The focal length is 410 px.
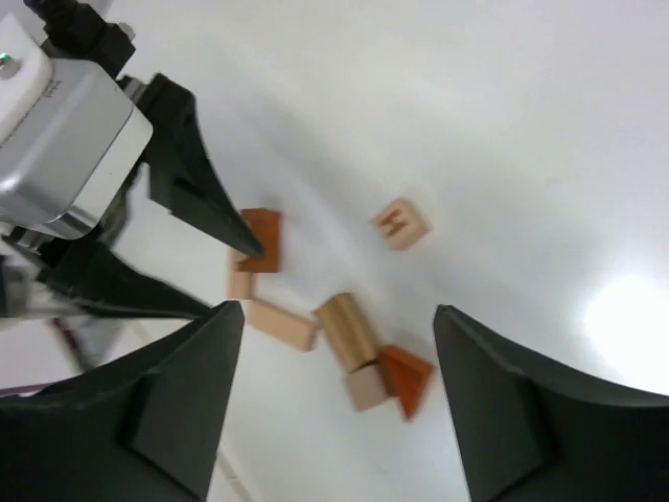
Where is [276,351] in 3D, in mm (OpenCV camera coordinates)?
(-63, 93, 397)

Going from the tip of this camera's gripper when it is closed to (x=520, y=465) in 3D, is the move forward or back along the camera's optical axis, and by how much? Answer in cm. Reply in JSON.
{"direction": "back", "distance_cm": 7.0}

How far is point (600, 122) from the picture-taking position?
27.7 centimetres

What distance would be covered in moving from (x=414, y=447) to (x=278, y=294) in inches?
7.13

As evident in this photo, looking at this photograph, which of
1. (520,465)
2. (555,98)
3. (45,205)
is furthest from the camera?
(555,98)

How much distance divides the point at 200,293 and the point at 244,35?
0.922 feet

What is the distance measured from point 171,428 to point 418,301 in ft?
0.862

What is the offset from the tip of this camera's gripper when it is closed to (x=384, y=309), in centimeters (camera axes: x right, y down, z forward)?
(3.8, 2.3, 19.8)

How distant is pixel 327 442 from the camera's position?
1.204 feet

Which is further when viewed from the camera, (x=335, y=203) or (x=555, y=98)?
(x=335, y=203)

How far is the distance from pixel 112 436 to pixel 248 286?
1.119 feet

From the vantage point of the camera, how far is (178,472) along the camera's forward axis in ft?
0.306

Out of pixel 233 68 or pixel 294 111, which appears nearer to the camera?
pixel 294 111

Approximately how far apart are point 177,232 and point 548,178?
38.2cm

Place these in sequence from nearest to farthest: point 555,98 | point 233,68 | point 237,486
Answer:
point 555,98, point 237,486, point 233,68

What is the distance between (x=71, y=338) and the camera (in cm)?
54.9

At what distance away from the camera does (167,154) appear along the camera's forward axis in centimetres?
19.1

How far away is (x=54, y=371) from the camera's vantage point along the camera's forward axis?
22.33 inches

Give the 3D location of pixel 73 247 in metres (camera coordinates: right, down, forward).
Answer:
(-0.113, -0.004, 0.172)

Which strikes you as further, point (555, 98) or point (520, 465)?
point (555, 98)

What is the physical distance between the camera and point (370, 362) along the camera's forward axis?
1.069 ft

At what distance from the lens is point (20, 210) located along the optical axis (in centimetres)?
13.9

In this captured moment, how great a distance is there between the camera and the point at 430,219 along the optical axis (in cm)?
33.1

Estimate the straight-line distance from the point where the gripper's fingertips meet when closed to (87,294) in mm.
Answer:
106

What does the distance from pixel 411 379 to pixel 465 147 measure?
182 mm

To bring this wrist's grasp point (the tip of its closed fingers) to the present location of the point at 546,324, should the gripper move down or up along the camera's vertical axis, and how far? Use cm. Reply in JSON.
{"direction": "down", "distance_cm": 2.7}

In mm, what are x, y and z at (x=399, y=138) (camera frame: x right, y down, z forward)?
(49, -99, 346)
